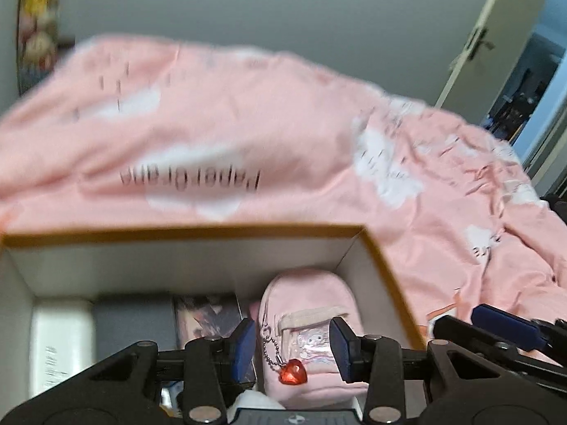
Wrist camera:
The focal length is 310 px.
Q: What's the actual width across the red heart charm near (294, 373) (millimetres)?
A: Approximately 20 mm.
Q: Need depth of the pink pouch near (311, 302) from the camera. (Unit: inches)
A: Approximately 10.4 in.
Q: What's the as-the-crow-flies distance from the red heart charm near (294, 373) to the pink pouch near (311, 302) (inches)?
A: Approximately 2.7 in.
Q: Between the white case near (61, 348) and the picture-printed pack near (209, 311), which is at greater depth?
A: The picture-printed pack.
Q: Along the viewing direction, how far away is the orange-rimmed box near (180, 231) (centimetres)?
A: Approximately 20.5 cm.
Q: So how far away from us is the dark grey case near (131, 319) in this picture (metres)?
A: Approximately 0.225 m.
